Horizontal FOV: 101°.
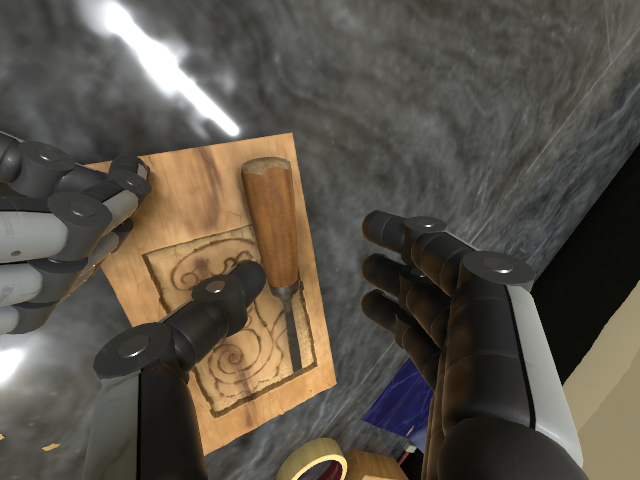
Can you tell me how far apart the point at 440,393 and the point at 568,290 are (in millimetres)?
536

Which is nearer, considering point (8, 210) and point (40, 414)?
point (8, 210)

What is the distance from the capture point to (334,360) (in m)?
0.317

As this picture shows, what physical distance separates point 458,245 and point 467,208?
0.988 ft

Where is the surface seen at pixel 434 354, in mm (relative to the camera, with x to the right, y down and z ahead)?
(45, 45, 103)

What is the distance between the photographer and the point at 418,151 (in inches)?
11.11

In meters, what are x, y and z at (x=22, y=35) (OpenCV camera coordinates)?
(-0.164, -0.113, 0.144)

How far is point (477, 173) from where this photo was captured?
1.088 ft

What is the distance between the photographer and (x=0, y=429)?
192 millimetres

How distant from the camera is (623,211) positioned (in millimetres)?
454

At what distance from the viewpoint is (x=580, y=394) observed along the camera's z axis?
0.364 m

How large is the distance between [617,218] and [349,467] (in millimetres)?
600

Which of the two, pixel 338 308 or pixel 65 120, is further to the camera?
pixel 338 308

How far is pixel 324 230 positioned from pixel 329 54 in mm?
150

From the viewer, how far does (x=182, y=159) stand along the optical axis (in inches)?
6.63

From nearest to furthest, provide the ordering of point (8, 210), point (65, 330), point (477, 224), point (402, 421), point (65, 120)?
point (8, 210) < point (65, 120) < point (65, 330) < point (477, 224) < point (402, 421)

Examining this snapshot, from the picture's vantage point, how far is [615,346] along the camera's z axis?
0.369m

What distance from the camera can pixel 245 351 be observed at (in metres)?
0.231

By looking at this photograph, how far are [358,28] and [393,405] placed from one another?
46.7 cm

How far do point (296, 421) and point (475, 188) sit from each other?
1.208 ft

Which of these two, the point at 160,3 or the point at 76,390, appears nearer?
the point at 160,3

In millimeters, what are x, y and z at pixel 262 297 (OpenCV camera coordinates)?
(-49, 49, 223)

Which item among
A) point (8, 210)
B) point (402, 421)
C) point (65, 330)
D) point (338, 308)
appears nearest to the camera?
point (8, 210)
